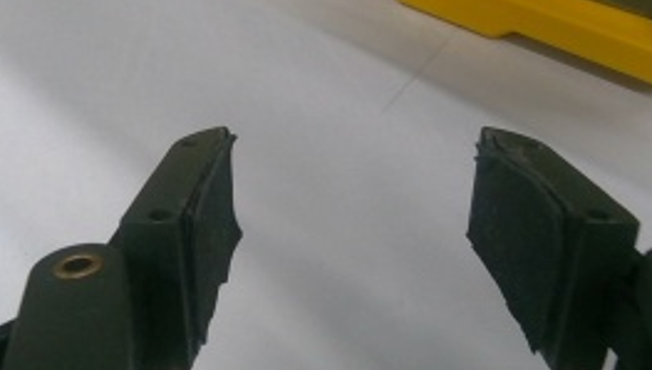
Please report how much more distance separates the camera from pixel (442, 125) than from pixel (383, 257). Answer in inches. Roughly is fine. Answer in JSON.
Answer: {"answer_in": 1}
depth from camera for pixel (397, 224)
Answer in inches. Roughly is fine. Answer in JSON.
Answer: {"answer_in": 8}
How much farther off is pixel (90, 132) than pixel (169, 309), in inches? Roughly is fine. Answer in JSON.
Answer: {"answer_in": 6}
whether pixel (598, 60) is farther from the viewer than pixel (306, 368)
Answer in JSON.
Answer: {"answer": true}
